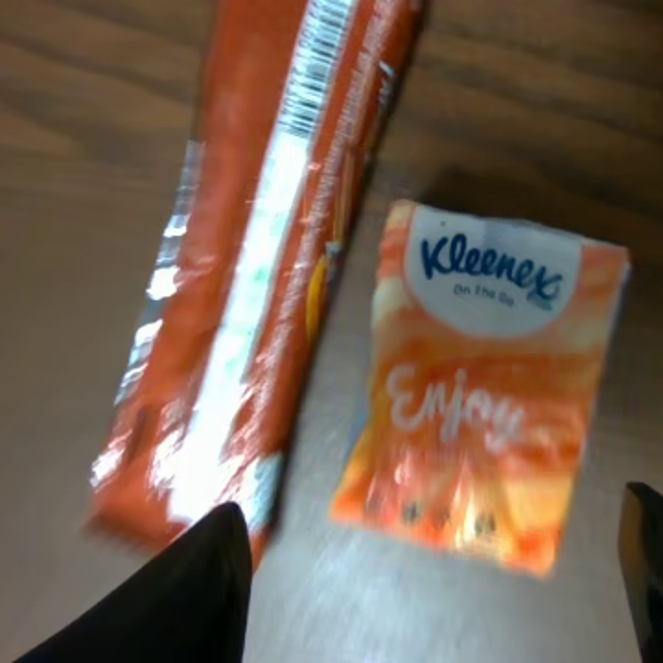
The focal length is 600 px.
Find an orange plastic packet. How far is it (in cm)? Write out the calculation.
Position in the image: (500, 288)
Endpoints: (434, 545), (512, 221)
Size in pixels = √((512 - 434)² + (545 - 221)²) = 333 px
True size ≈ 7.2 cm
Distance from the camera = focal length · true size / size in pixels = 600 · 7.2 / 333 = 13.0 cm
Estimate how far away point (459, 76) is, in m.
0.157
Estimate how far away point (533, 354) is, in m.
0.124
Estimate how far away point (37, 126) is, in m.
0.173
